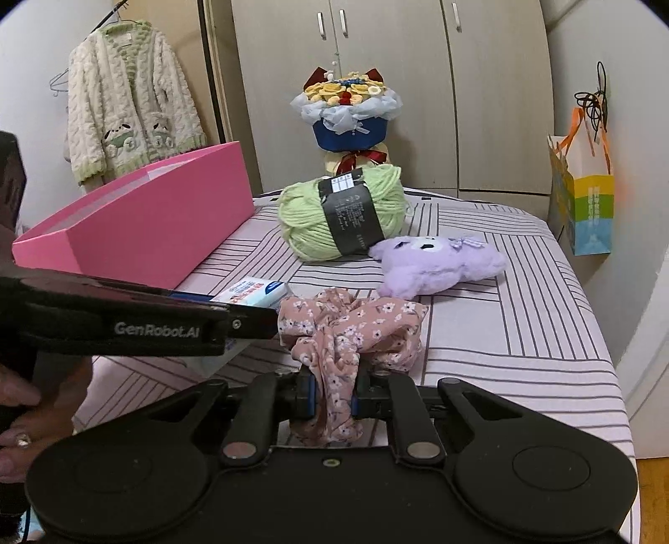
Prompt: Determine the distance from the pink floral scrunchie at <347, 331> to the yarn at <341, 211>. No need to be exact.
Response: ~15 centimetres

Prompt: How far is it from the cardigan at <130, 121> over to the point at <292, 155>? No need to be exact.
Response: ~62 centimetres

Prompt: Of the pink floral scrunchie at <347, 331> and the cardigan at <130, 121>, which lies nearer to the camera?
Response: the pink floral scrunchie

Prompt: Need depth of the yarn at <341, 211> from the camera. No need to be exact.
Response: ~26 centimetres

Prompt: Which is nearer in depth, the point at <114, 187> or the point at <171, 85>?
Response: the point at <114, 187>

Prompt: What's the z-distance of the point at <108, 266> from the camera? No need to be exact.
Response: ~20 centimetres

